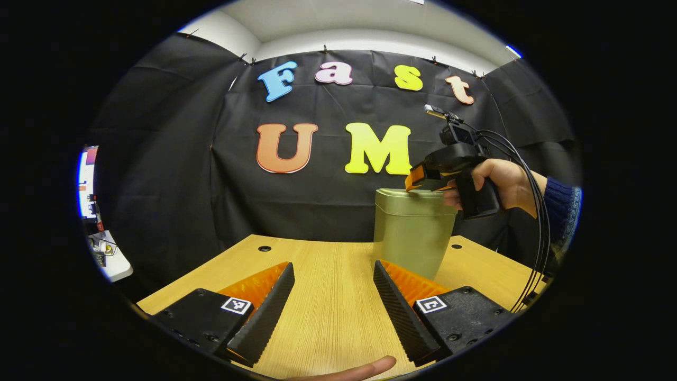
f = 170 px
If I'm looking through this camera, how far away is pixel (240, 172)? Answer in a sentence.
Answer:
Relative to the camera, pixel (240, 172) sits at a depth of 70.4 cm.
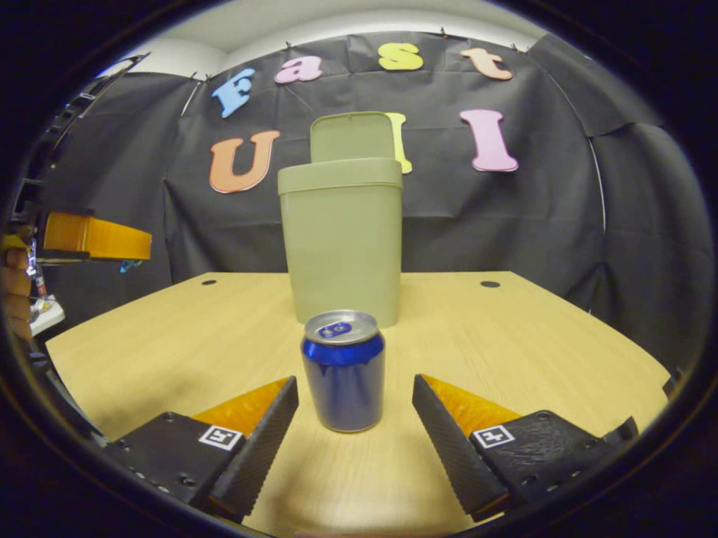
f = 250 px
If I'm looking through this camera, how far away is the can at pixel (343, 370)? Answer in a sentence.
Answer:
Relative to the camera, the can at pixel (343, 370) sits at a depth of 14.5 cm.
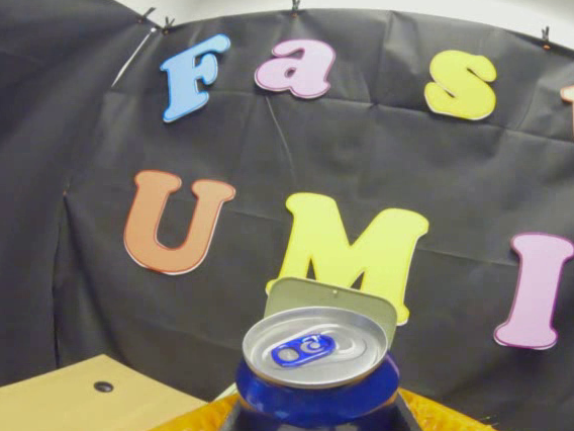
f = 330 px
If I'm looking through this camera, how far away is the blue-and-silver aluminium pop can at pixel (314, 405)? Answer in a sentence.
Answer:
Relative to the camera, the blue-and-silver aluminium pop can at pixel (314, 405) sits at a depth of 8.5 cm.
